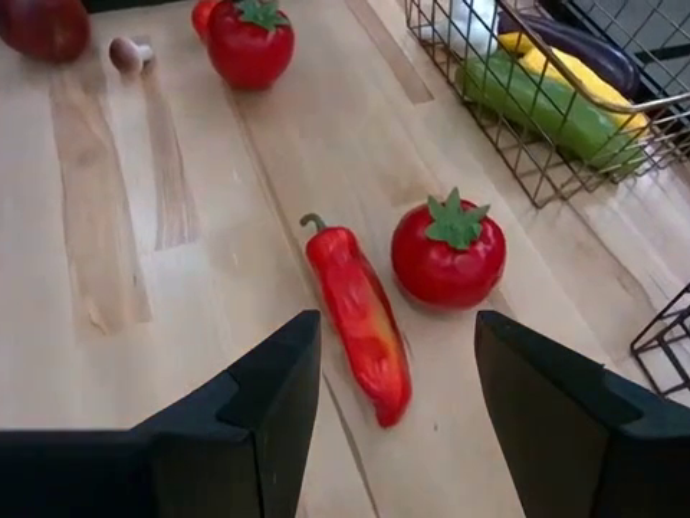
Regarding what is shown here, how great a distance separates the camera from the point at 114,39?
1.393 feet

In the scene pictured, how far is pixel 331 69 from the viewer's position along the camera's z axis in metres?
0.42

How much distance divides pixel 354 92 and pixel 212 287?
0.700 feet

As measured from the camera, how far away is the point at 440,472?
25.6 centimetres

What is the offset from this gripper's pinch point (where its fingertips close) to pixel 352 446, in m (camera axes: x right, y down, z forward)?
(-0.010, 0.087, 0.153)

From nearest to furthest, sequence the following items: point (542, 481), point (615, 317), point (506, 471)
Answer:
point (542, 481)
point (506, 471)
point (615, 317)

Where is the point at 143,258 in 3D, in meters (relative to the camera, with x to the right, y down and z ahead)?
(-0.133, -0.001, 0.315)

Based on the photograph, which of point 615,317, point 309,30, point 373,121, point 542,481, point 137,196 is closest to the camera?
point 542,481

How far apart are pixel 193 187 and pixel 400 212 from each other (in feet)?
0.50

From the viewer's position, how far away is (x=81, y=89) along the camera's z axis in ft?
1.28

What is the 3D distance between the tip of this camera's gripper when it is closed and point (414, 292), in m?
0.17

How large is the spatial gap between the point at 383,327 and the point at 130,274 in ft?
0.55

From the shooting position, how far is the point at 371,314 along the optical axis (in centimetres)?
26.7

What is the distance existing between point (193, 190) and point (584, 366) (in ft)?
1.03

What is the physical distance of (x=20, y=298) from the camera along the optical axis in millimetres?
296

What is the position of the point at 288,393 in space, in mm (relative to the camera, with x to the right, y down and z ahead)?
(-9, 21, 74)

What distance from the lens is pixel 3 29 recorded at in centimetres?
36.9

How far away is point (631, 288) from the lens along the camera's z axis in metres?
0.32

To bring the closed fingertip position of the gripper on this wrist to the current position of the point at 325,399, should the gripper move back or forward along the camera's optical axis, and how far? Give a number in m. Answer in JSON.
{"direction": "forward", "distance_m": 0.165}

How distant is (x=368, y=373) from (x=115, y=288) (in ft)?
0.56

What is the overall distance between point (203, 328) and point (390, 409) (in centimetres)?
12.4

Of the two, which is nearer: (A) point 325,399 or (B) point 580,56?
(A) point 325,399

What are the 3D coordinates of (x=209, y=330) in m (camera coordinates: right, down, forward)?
(-0.083, 0.044, 0.292)

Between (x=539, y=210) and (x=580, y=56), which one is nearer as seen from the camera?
(x=539, y=210)

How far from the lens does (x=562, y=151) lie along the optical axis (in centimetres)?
38.0

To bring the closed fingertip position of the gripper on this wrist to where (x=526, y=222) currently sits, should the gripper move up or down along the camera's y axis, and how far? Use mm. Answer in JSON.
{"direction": "up", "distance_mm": 45}

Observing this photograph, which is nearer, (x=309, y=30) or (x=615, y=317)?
(x=615, y=317)
